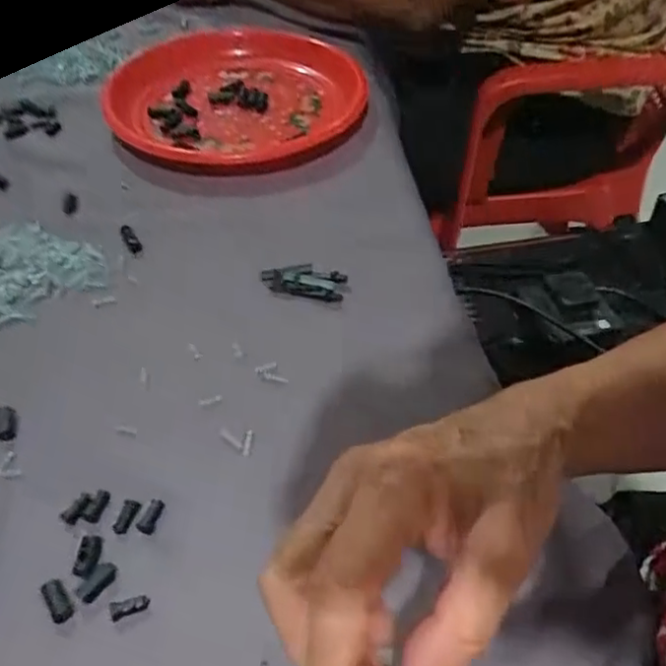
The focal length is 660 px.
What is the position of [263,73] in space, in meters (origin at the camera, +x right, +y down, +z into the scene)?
(-0.066, -0.246, 0.626)

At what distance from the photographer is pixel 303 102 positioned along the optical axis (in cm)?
60.4

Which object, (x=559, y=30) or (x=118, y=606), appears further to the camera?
(x=559, y=30)

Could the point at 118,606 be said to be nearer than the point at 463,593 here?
No

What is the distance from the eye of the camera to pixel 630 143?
77.6 centimetres

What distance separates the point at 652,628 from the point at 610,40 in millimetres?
575

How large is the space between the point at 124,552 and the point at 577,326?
1.419 ft

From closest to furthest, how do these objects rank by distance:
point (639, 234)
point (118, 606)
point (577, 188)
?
point (118, 606) < point (639, 234) < point (577, 188)

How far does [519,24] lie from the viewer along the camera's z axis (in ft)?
2.171

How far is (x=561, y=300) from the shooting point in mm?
594

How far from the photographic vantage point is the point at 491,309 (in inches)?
23.14

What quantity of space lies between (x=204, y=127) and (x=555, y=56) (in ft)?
1.233

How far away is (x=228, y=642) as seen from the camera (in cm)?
29.0

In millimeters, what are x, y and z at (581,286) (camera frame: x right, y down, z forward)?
(236, -44, 626)

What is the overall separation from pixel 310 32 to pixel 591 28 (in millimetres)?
275

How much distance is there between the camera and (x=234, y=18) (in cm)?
68.3

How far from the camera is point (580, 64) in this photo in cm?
66.7

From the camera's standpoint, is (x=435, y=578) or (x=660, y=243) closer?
(x=435, y=578)

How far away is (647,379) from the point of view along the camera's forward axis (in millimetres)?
275

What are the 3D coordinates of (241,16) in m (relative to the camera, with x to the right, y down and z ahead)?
(-0.094, -0.327, 0.680)

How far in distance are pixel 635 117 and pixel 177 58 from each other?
19.44 inches

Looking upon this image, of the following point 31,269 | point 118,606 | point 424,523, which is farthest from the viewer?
point 31,269

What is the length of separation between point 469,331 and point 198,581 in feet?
0.710
